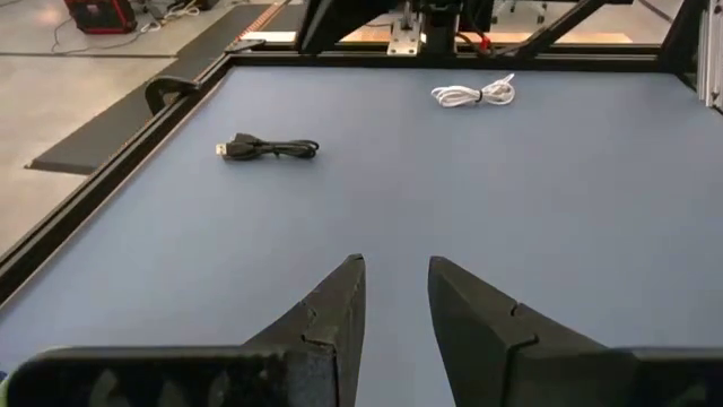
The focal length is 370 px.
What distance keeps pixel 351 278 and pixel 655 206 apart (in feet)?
1.386

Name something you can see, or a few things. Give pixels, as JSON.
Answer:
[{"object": "black cable", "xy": [269, 147]}]

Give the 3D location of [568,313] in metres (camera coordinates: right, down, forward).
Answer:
(0.165, 0.086, 0.294)

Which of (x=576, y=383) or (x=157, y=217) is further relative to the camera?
(x=157, y=217)

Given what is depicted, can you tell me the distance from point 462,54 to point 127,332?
24.36 inches

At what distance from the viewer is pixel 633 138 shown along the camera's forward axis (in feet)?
1.533

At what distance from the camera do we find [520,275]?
0.324 m

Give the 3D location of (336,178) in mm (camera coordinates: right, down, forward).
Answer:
(-34, -36, 437)

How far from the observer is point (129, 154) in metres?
0.468

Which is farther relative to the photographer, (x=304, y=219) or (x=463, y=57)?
(x=463, y=57)

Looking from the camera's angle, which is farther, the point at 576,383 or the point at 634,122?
the point at 634,122

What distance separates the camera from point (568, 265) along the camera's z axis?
330mm

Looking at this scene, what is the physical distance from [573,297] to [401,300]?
144 millimetres

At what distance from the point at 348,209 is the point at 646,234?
0.968ft

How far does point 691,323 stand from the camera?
28.3 cm

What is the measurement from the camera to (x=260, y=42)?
0.722 metres

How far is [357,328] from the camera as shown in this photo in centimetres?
8.3

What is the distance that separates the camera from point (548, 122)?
1.654ft
